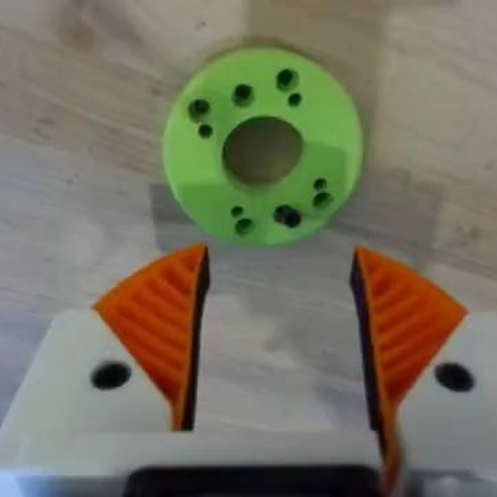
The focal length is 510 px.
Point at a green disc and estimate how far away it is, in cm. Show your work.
Position in the image: (256, 83)
Edge pixels: (163, 147), (362, 147)
Apparent size = 362 − 163 = 199 px
Physical size ≈ 8.8 cm
Depth = focal length × physical size ÷ apparent size = 510 × 8.8 ÷ 199 = 22.6 cm
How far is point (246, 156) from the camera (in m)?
0.244
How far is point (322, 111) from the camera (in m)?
0.219
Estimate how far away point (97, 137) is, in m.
0.235
